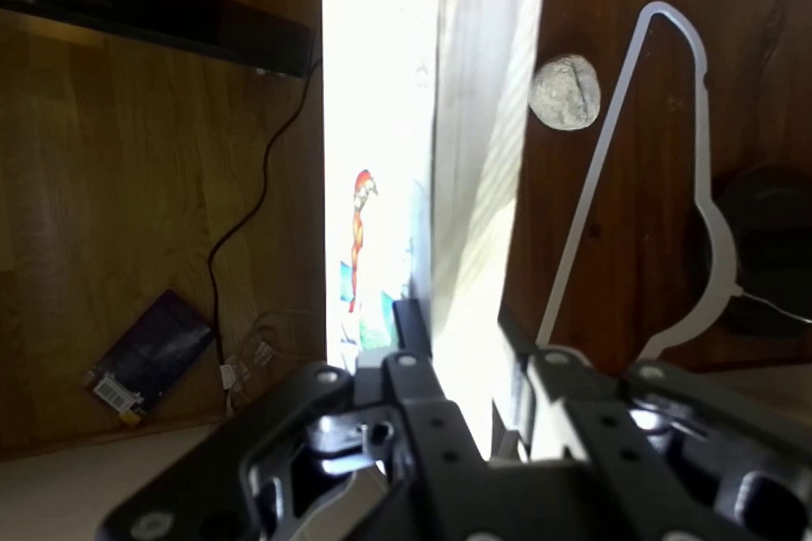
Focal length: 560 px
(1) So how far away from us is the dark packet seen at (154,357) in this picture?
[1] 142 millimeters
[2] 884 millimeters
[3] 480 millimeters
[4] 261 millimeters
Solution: [2] 884 millimeters
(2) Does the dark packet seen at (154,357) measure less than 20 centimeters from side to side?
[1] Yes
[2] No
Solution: [1] Yes
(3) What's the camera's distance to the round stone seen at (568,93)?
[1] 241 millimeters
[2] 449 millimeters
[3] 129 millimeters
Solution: [2] 449 millimeters
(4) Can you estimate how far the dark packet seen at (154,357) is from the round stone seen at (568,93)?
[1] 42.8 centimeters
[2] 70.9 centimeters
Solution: [2] 70.9 centimeters
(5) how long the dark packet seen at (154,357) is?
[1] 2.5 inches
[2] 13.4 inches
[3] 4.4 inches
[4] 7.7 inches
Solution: [4] 7.7 inches
